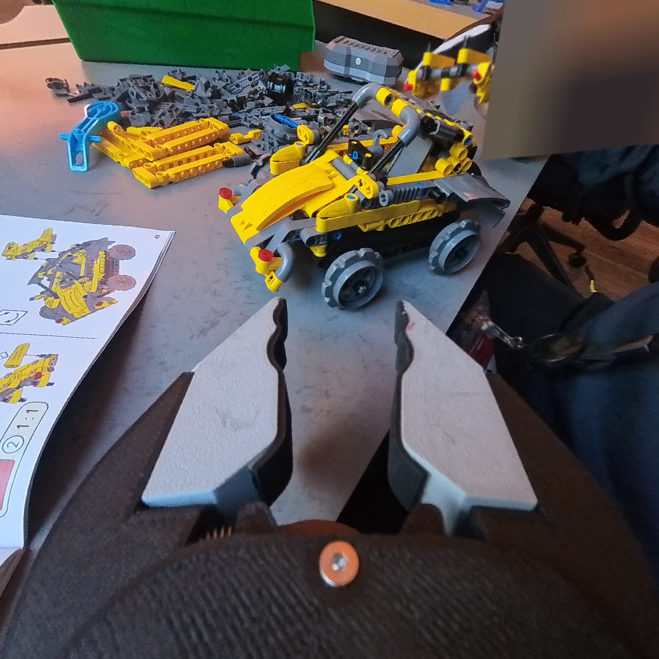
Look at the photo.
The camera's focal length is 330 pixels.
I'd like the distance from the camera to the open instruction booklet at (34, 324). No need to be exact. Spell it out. One hundred sixty-three millimetres.
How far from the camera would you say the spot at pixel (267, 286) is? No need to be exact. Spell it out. One hundred eighty-seven millimetres.
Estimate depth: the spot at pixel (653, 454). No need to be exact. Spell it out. One hundred fifty-six millimetres.
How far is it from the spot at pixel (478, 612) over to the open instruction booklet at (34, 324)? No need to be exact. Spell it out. Two hundred four millimetres.
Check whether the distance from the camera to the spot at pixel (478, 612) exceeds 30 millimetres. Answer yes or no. Yes.
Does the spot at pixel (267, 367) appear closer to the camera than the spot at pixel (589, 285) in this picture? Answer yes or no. Yes.
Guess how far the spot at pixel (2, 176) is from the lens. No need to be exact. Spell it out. Two hundred forty-eight millimetres.
